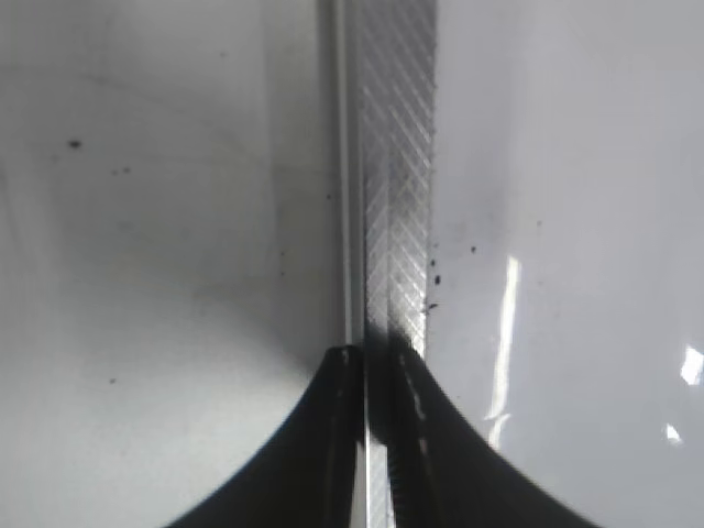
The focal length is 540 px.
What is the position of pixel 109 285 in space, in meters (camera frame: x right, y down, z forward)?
(-0.048, 0.008, 0.107)

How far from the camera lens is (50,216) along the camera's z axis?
0.329 feet

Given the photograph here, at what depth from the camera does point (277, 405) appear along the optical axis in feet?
0.412

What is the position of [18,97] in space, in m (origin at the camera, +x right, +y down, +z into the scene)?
(-0.057, -0.026, 0.094)

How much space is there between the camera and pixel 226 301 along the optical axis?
0.115 m

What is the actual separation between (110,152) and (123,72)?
1.5 cm

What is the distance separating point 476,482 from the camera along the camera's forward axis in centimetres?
7.0

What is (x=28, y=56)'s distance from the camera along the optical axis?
0.092m

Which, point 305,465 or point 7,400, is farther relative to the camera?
point 7,400

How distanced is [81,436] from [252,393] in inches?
1.39

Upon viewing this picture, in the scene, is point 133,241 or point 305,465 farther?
point 133,241

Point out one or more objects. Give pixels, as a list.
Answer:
- frame strip [396, 164]

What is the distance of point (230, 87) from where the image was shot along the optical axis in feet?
0.340

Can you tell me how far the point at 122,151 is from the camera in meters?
0.101

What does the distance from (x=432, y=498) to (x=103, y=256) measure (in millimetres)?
75

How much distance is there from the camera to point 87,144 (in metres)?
0.099

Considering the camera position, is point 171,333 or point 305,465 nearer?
point 305,465
